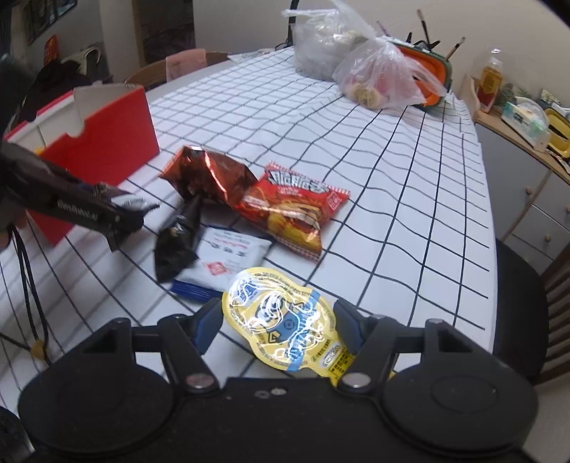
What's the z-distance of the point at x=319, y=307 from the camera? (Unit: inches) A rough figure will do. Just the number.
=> 6
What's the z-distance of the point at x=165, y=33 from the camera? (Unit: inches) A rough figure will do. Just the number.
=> 99
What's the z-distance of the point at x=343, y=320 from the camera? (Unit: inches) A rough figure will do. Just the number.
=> 5
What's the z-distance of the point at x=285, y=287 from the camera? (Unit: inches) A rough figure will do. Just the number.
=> 6
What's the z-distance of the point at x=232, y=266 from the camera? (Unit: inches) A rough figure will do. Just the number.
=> 8
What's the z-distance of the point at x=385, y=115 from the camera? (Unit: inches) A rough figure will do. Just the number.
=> 18
